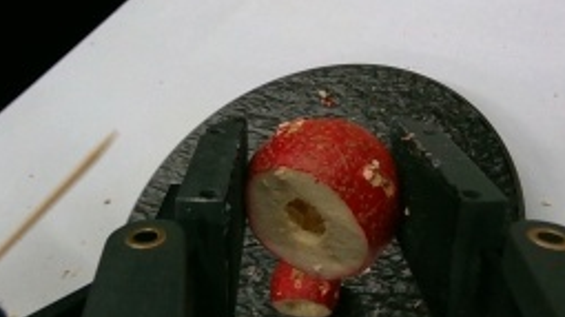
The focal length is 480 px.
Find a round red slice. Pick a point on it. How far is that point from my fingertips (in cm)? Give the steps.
Where the fingertips would meet: at (316, 143), depth ≈ 11.2 cm
Round red slice: at (320, 193), depth ≈ 8.6 cm
Forward = object depth - fingertip depth = 8.6 - 11.2 = -2.6 cm
Right of the fingertips ≈ -0.1 cm
Down from the fingertips ≈ 0.8 cm
Straight-line distance = √(forward² + right² + down²) = √((-2.6)² + (-0.1)² + 0.8²) = 2.7 cm
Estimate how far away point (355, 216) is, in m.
0.086
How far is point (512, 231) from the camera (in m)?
0.067
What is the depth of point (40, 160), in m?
0.414
